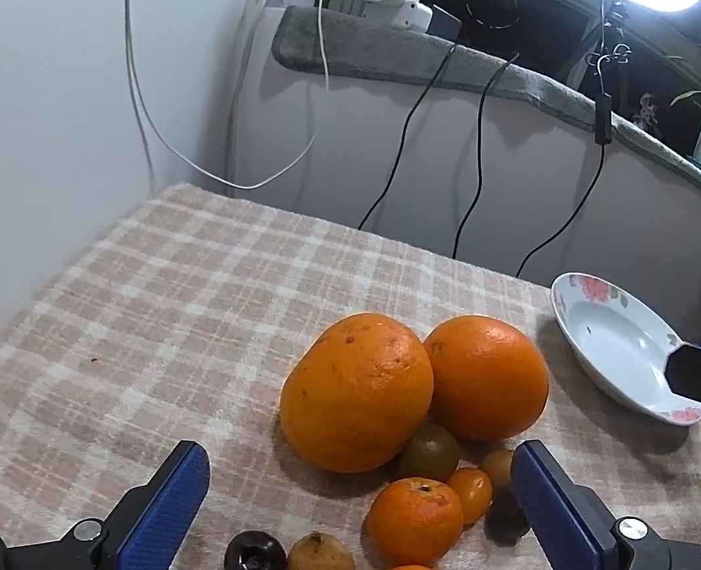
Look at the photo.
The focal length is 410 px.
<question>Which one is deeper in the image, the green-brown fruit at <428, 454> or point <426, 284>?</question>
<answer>point <426, 284></answer>
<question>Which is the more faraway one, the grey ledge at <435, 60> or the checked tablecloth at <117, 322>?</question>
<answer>grey ledge</answer>
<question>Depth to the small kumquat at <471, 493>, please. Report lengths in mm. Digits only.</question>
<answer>158</answer>
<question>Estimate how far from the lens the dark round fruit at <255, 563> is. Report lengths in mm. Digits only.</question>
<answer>115</answer>
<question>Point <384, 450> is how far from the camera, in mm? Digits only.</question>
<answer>153</answer>
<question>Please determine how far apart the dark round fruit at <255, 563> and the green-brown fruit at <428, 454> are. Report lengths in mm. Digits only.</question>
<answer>90</answer>
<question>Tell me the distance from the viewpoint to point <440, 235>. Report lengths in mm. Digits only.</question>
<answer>554</answer>
